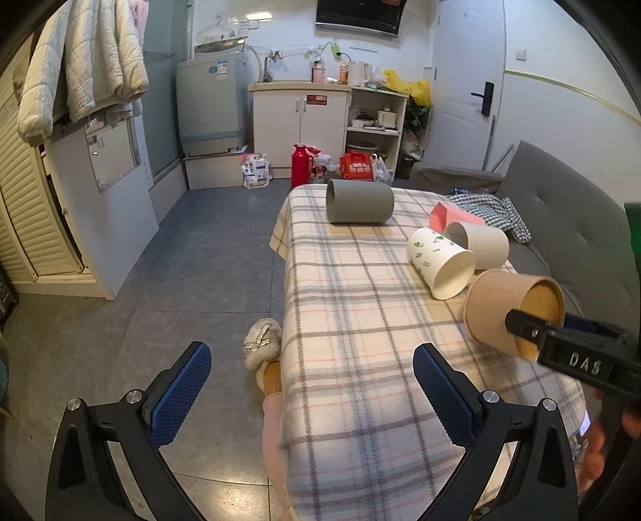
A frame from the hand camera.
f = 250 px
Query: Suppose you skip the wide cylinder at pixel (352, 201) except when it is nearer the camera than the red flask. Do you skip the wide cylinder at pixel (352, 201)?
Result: no
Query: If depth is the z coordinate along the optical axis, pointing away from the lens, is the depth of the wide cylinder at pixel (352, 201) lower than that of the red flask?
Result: yes
